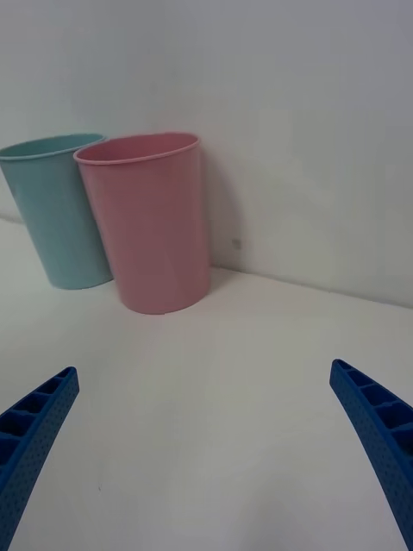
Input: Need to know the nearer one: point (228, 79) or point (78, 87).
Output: Point (228, 79)
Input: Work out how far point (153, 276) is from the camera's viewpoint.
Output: 46.4 cm
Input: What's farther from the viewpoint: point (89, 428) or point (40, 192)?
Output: Point (40, 192)
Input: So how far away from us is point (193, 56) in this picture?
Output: 43.6 cm
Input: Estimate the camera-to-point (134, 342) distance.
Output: 44.7 cm
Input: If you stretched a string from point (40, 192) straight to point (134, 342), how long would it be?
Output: 25.2 cm
